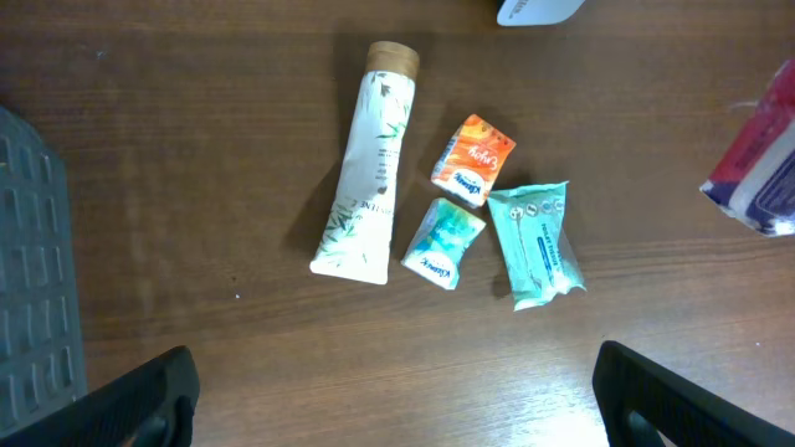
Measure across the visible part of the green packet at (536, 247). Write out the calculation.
True size: about 11.5 cm
Edge pixels: (526, 187), (547, 303)
Size in the image = sqrt((547 - 526)^2 + (303 - 187)^2) = 118 px
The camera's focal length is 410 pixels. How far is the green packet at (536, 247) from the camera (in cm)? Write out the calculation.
Distance from the camera = focal length * true size / size in the image = 410 * 11.5 / 118 = 40.0 cm
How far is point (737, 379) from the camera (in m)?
0.47
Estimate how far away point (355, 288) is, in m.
0.38
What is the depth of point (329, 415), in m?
0.37
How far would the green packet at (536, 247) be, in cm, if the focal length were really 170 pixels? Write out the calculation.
Distance from the camera = focal length * true size / size in the image = 170 * 11.5 / 118 = 16.6 cm
